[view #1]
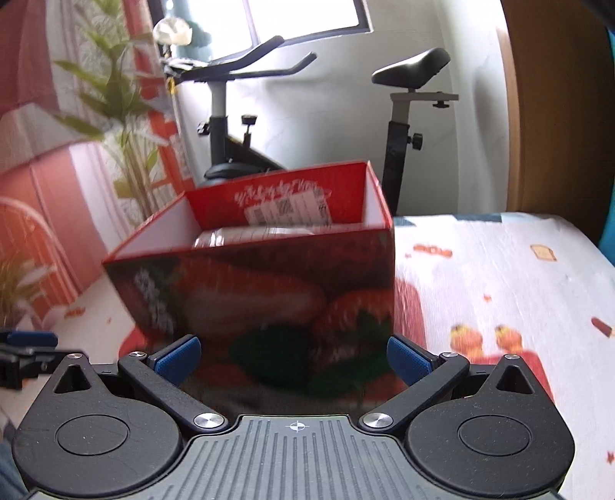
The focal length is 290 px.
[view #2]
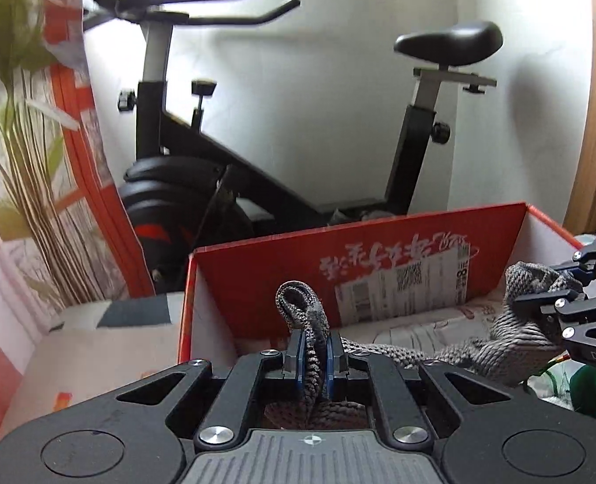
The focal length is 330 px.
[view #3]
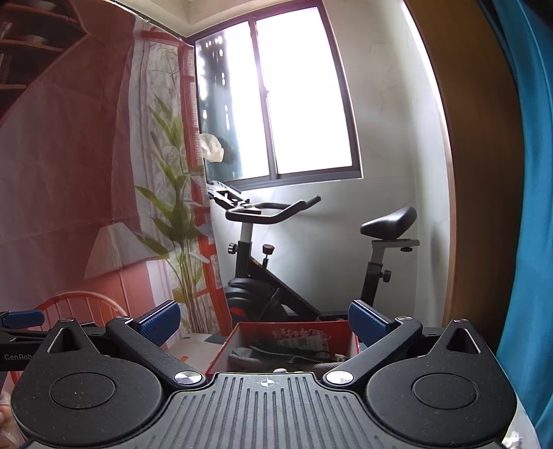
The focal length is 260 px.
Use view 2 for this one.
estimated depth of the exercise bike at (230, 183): 0.689 metres
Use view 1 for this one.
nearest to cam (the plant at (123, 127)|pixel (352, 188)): pixel (352, 188)
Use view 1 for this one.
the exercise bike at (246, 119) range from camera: 0.816 metres
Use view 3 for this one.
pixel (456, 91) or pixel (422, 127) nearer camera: pixel (456, 91)
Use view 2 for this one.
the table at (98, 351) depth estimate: 0.309 metres
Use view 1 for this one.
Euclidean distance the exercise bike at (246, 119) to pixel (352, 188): 0.597 metres
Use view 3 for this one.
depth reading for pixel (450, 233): 0.608 metres
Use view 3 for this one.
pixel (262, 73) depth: 1.354 metres
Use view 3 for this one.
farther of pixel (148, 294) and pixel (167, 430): pixel (148, 294)
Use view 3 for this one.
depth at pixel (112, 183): 0.595 metres
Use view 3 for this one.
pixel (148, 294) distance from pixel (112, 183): 0.342 metres
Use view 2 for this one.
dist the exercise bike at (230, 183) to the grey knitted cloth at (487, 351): 0.619 metres
